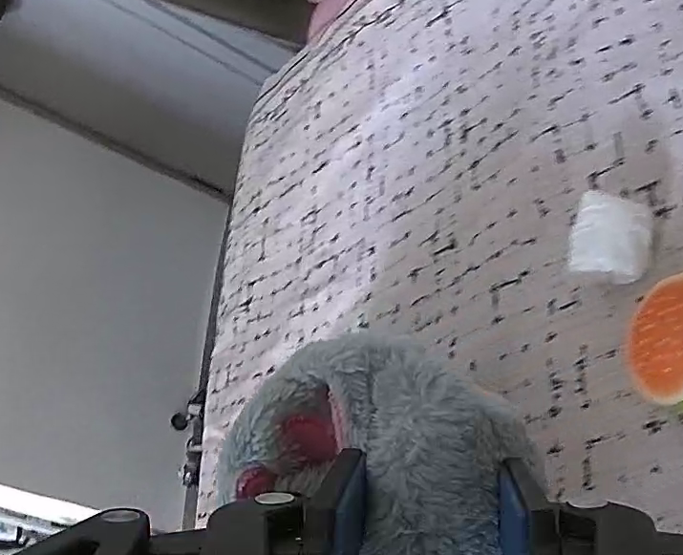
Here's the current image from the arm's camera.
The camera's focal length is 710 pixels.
[request] More than 400 cm between the camera and point (151, 492)? Answer yes or no.
[reply] No
[request] Based on this photo, what's the distance between point (499, 192) and point (93, 459)? (in centimetres)
[reply] 129.9
[request] How far would I have to move to get from point (151, 492) to point (304, 437) in a straight line? (in centimetres)
[reply] 150.3
[request] Judging by depth only, is point (304, 437) nearer to the viewer than point (563, 41)? Answer yes or no.
[reply] Yes
[request] Measure how far point (59, 501) and point (563, 41) are from each other. (in centimetres)
[reply] 136.3
[request] Of point (499, 192) and point (634, 548), which lies nearer to the camera?
[reply] point (634, 548)
[request] How far into the scene is point (93, 459), counting from the camera? (in centimetres)
[reply] 146.6
[request] What's the z-distance of point (59, 501) from the camera? (in centimetres)
[reply] 138.4
